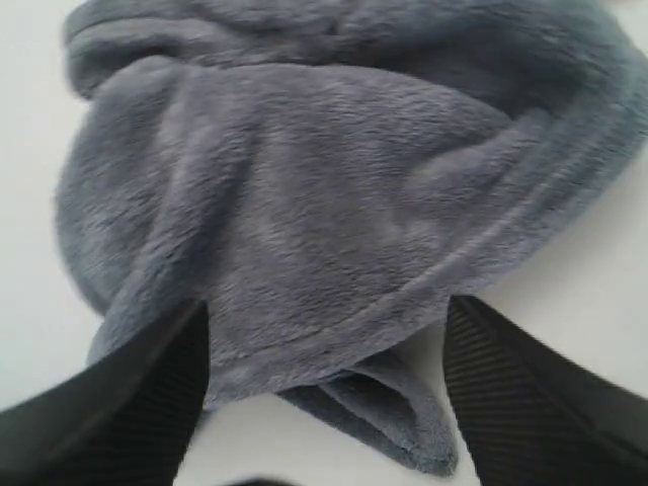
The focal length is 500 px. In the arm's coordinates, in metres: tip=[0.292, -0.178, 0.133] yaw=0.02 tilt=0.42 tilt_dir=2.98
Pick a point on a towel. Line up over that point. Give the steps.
Towel: at (334, 201)
Spot straight below the gripper: (420, 237)
Gap right in the image ≈ -0.033 m
Gap up in the image ≈ 0.015 m
Image right, in the arm's axes = (cos(yaw), sin(yaw)) = (cos(0.02), sin(0.02)) = (1.000, 0.020)
Image up, in the arm's axes = (-sin(yaw), cos(yaw)) = (-0.020, 1.000)
Move = gap right × image right + gap up × image up = -0.033 × (1.000, 0.020) + 0.015 × (-0.020, 1.000) = (-0.033, 0.014) m
New position = tip + move = (0.292, -0.178) + (-0.033, 0.014) = (0.259, -0.164) m
Length of the move = √((-0.033)² + 0.014²) = 0.036 m
Lined up before moving (within 0.02 m)? 0.036 ≥ 0.02, so no
